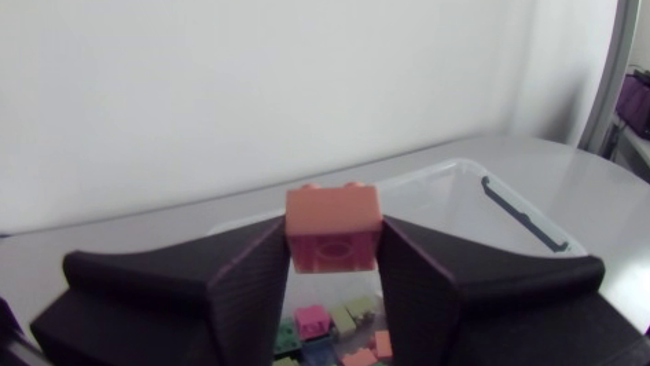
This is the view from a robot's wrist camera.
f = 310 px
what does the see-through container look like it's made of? It looks like clear plastic.
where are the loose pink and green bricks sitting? They're inside the clear bin on the table.
The point at (x=418, y=76) is how far from the camera? No need to be exact. 568 mm.
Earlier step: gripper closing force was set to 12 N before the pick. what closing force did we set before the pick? It was set to 12 N.
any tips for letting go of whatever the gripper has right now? Lower it close to the surface before opening the jaws slowly so it doesn't bounce or tumble.
Give me the depth of the point at (x=183, y=238). No need to be exact. 446 mm.
Could you estimate how far the point at (x=335, y=351) is from the camera? No need to be exact. 306 mm.
From this vantage point, how far off is the orange duplo brick located at (x=334, y=230)? No need to be exact. 101 mm.
